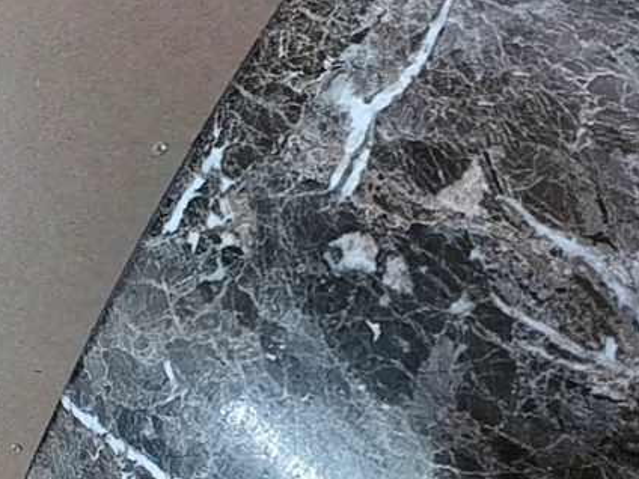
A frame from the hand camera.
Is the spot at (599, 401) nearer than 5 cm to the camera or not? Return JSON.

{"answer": false}

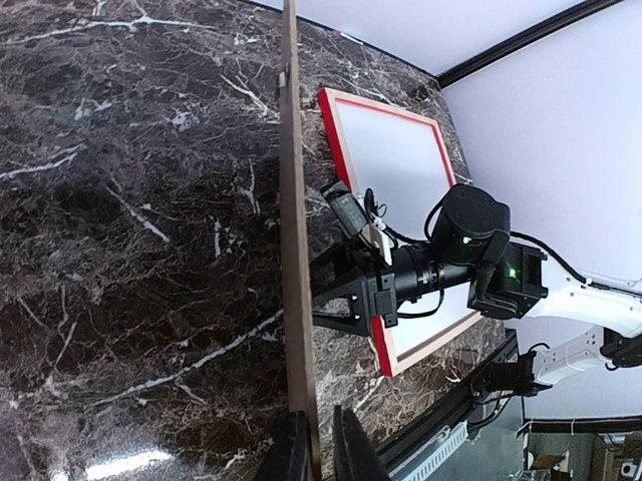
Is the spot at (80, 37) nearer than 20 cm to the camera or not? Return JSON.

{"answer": false}

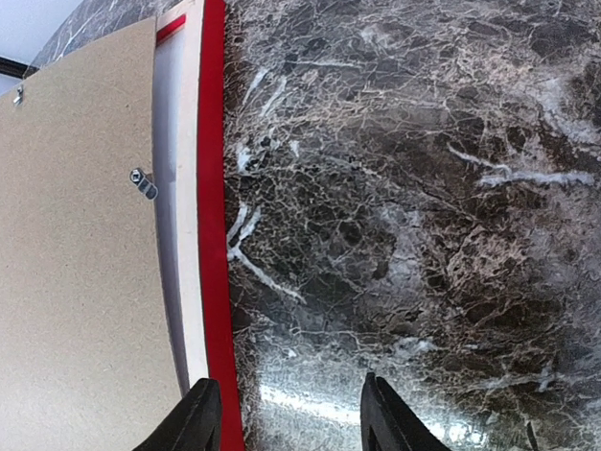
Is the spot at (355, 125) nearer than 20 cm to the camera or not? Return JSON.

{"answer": true}

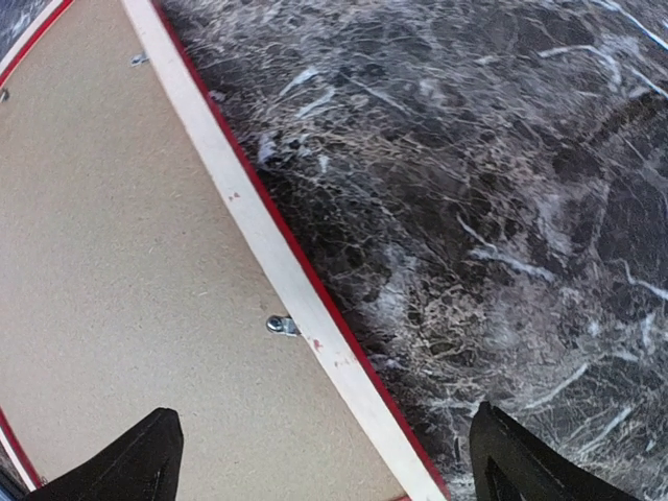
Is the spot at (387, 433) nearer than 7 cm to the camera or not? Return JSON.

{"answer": false}

